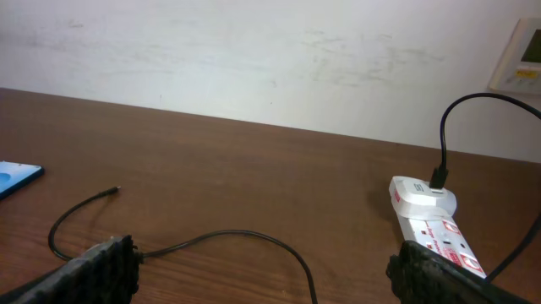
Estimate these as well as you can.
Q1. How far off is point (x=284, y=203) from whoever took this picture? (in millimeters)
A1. Estimated at 394 millimeters.

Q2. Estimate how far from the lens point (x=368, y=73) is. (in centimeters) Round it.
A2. 55 centimeters.

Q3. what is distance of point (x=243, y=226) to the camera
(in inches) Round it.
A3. Roughly 14 inches from the viewpoint.

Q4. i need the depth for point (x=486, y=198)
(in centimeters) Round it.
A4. 45 centimeters from the camera.

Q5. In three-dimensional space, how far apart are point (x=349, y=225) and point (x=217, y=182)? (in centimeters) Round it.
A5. Roughly 20 centimeters.

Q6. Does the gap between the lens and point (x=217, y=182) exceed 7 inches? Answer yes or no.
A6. yes

